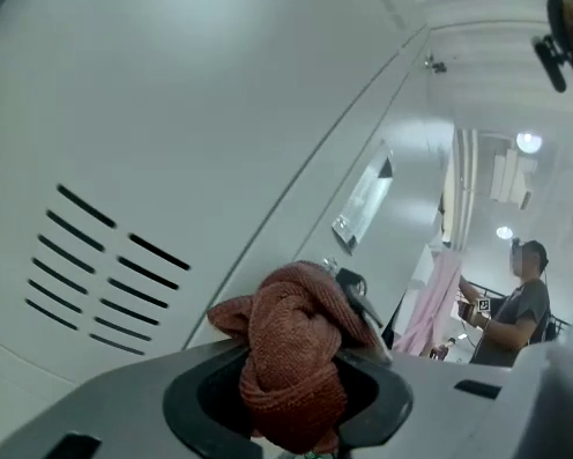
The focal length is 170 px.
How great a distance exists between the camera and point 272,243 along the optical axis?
9.9 centimetres

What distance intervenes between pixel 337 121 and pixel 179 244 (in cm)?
12.3

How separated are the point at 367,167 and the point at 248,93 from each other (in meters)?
0.11

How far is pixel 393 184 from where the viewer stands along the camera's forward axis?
0.567ft

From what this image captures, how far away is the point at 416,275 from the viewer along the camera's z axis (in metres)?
0.66

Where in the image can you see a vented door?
(105, 271)

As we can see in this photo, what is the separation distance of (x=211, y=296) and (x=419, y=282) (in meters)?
0.87

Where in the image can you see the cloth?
(296, 352)

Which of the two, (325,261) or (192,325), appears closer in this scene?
(192,325)

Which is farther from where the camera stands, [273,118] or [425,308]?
[425,308]

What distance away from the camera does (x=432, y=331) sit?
0.61 m

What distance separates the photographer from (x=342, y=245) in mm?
138

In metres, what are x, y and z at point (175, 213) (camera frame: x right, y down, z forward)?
(-0.047, -0.008, 0.067)

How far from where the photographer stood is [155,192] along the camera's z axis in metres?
0.06

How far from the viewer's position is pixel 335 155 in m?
0.12

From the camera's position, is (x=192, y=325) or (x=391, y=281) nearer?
(x=192, y=325)

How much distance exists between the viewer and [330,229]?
0.13 meters

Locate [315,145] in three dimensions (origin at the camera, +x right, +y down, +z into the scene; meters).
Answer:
(0.018, -0.052, 0.104)

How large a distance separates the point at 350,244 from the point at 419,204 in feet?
0.63
